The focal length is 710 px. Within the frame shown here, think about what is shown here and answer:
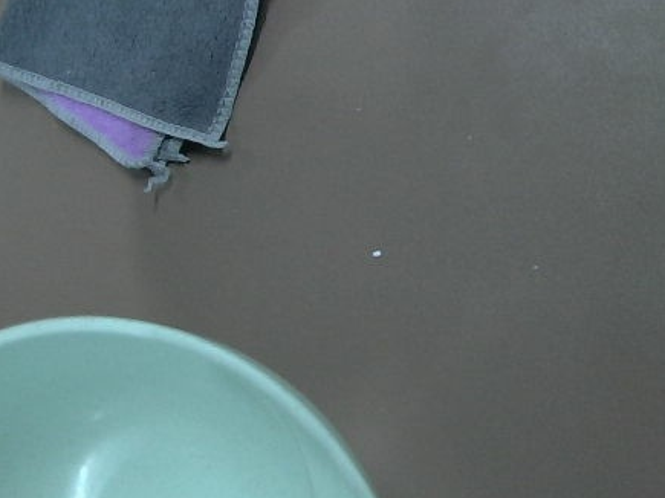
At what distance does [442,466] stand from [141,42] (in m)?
0.222

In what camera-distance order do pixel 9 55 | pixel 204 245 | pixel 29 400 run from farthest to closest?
pixel 9 55
pixel 204 245
pixel 29 400

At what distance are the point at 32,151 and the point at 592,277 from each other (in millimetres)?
262

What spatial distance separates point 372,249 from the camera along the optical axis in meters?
0.285

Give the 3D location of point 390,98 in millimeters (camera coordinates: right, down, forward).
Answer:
(23, -61, 285)

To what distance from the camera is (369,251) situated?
0.285 m

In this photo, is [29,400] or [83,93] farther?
[83,93]

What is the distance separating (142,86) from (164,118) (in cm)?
1.9

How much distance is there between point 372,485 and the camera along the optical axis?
0.917 feet

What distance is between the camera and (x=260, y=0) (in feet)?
1.005

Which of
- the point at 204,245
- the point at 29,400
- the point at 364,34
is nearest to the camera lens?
the point at 29,400

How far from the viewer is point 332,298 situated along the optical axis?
29.0 centimetres

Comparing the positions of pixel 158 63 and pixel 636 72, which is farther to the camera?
pixel 158 63

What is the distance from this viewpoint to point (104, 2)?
1.057ft

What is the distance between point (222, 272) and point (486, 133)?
126mm

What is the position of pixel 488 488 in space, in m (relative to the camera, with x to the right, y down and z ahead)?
(0.058, 0.089, 0.265)

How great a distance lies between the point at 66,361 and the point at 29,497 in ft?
0.142

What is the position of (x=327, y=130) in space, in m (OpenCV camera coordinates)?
(-0.002, -0.049, 0.293)

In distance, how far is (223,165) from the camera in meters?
0.309

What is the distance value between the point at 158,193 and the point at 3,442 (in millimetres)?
149

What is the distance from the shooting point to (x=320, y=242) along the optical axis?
292 mm

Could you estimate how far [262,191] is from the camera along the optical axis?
0.303 metres
